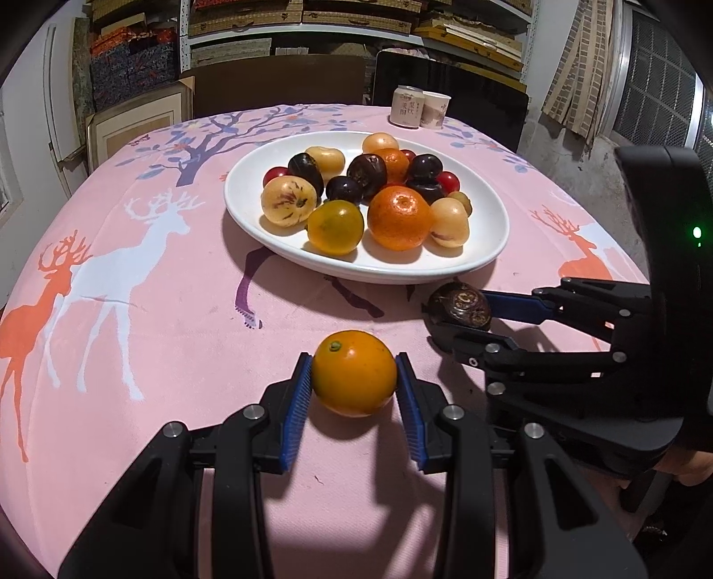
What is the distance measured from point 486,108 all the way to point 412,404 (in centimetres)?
170.7

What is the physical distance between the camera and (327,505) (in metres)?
0.097

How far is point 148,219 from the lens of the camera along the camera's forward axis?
0.694 feet

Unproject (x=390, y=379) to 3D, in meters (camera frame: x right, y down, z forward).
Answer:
(0.015, 0.035, 0.106)

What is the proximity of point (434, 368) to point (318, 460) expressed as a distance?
0.083m

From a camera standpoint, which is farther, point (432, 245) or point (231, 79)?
point (231, 79)

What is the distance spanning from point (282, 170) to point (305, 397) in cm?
19.4

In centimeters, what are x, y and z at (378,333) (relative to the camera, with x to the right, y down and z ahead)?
(1.6, 2.4, 16.4)

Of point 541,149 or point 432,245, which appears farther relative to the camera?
point 541,149

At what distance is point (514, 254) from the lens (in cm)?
23.5

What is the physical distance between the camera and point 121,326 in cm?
13.6

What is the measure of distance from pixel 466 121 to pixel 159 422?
167.8cm

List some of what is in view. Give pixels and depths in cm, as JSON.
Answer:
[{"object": "small orange fruit", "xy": [354, 372], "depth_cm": 10.1}, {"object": "pink deer-print tablecloth", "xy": [134, 312], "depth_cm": 14.5}]

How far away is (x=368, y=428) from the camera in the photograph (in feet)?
0.410

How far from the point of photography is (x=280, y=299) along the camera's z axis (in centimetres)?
17.2

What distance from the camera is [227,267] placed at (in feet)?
0.605

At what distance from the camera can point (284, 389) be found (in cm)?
9.2

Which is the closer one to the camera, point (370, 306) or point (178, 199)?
point (370, 306)
